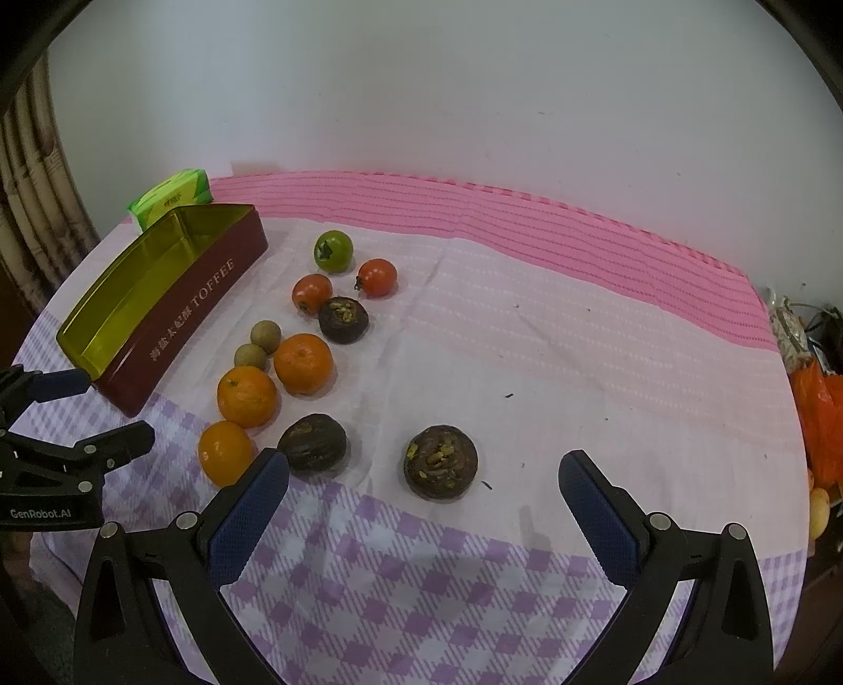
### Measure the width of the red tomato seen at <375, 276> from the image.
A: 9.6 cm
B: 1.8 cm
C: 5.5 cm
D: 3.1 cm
D: 3.1 cm

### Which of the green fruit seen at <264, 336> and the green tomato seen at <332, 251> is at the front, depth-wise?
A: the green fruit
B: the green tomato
A: the green fruit

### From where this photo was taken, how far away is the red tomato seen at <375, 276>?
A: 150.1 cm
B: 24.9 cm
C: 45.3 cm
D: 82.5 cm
B: 24.9 cm

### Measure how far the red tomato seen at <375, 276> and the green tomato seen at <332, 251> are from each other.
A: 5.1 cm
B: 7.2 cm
A: 5.1 cm

